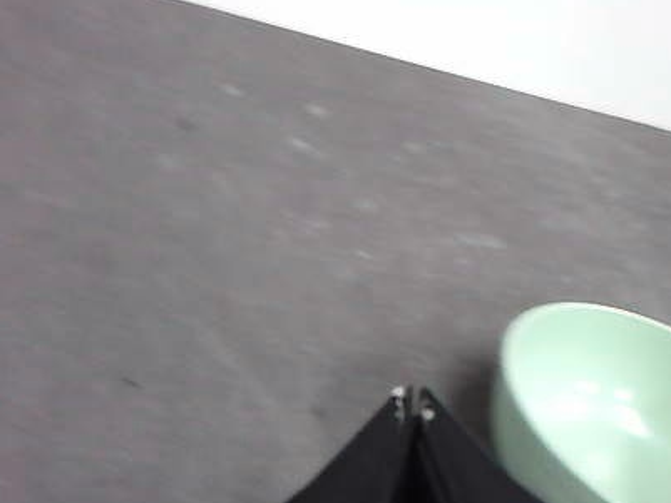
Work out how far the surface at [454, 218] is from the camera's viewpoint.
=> Around 506mm.
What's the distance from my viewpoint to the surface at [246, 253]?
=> Around 399mm.
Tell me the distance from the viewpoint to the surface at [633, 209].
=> Around 613mm.
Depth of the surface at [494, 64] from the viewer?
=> Around 791mm.
